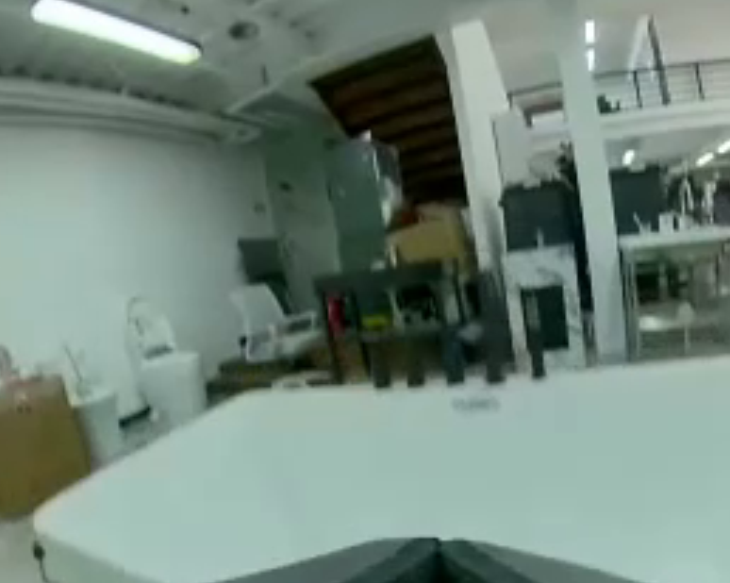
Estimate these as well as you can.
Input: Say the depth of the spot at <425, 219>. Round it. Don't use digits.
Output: Three hundred forty-seven centimetres
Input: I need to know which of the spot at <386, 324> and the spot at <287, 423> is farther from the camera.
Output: The spot at <386, 324>
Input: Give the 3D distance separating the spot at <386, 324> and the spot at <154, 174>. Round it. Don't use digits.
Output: Two hundred sixty-six centimetres
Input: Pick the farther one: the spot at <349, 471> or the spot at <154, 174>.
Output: The spot at <154, 174>
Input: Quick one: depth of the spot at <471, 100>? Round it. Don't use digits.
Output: Three hundred forty-six centimetres
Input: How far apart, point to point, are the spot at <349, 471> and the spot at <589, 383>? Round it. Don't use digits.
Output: Fifty-eight centimetres
